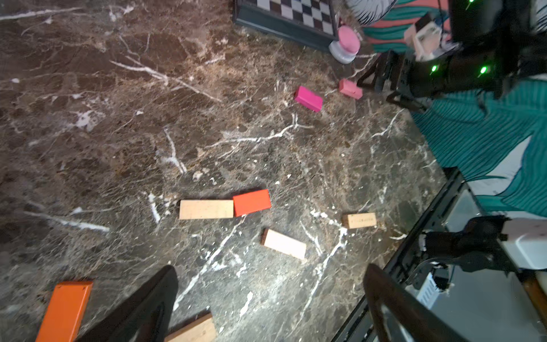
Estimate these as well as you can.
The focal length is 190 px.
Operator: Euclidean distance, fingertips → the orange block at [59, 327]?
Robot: Approx. 10.2 in.
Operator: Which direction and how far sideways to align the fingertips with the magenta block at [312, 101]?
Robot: Right: 3.7 in.
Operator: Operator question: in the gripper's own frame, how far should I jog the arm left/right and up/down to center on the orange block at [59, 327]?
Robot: Left: 8.5 in, then down: 5.5 in.
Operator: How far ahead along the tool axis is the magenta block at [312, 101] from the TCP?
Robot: Approx. 14.3 in.
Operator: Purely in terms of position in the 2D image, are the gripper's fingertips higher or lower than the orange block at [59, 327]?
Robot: Higher.
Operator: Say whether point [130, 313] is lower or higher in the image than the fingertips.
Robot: Lower.
